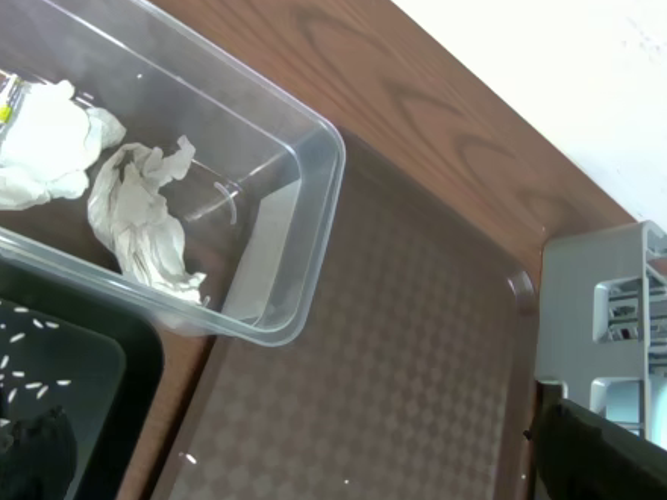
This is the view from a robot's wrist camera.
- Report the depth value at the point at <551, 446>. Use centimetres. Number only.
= 9.3
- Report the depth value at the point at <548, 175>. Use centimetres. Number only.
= 59.9
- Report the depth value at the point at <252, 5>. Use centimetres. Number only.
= 39.4
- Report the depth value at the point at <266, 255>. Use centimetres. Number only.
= 28.9
